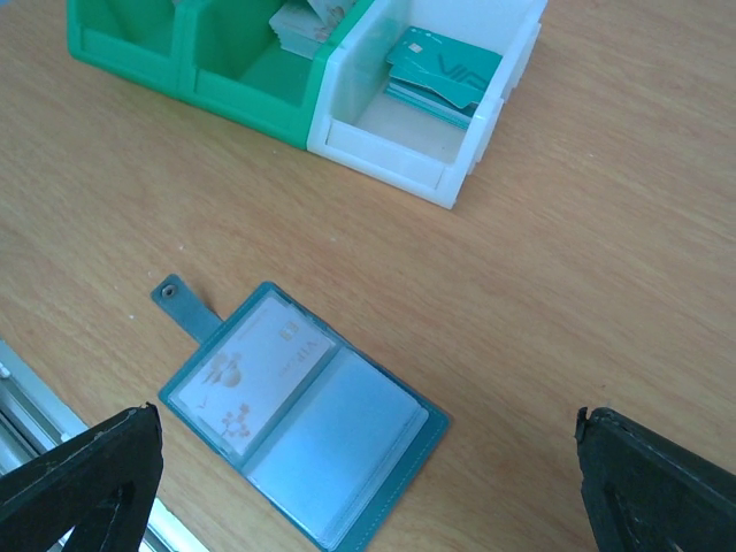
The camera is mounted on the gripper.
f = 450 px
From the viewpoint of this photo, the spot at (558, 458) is 0.275m away.
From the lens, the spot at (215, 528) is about 0.258m away.
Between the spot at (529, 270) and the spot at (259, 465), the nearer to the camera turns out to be the spot at (259, 465).
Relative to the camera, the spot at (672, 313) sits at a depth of 0.316m.
